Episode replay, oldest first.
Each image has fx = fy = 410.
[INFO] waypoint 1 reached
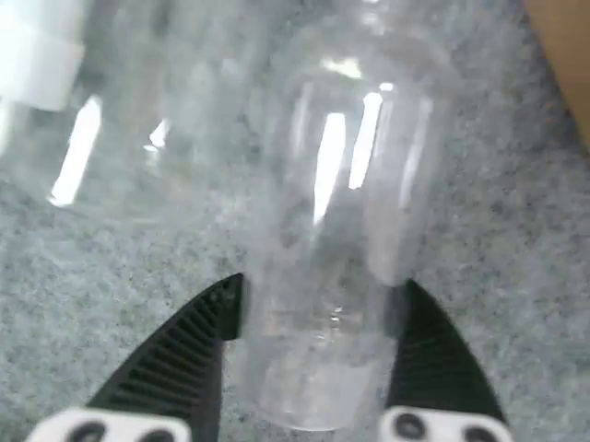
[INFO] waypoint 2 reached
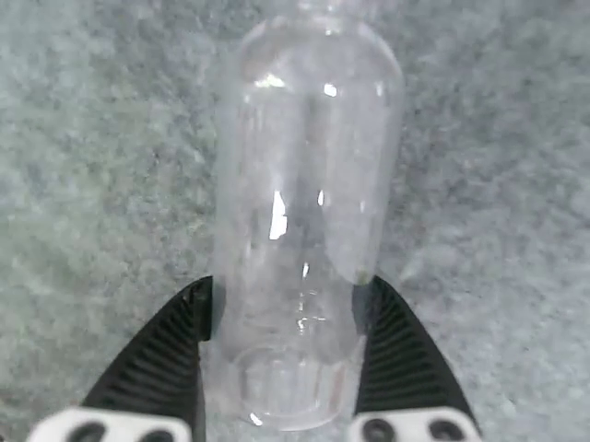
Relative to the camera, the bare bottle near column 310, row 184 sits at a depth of 118 millimetres.
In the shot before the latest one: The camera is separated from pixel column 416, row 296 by 120 millimetres.
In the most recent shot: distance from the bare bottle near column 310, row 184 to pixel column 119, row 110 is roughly 62 millimetres
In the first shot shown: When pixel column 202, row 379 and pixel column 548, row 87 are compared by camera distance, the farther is pixel column 548, row 87.
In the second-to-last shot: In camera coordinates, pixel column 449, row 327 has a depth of 106 millimetres.
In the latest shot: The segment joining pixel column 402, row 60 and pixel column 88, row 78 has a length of 92 millimetres.
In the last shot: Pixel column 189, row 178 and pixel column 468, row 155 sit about 89 millimetres from each other.
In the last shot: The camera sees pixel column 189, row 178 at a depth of 133 millimetres.
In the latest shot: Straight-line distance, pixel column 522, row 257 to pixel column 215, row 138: 113 millimetres.
